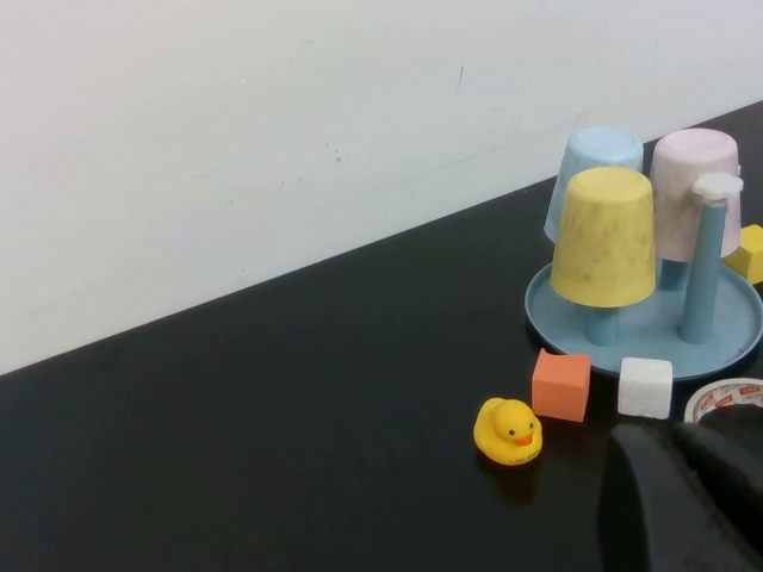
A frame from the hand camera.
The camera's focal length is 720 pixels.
Compute the depth of the yellow cup at [602, 268] in camera coordinates.
1. 28.6 cm
2. 56.2 cm
3. 40.1 cm
2
Can you tell whether the yellow cup at [602, 268] is broader than 14 cm?
1. Yes
2. No
2
Along whichever side is longest, how long is the yellow cup at [602, 268]?
1. 22.7 cm
2. 11.0 cm
2
Checking: how far is the pink cup at [687, 154] from my camera right now?
1. 39.9 cm
2. 18.7 cm
3. 58.2 cm
4. 27.3 cm
3
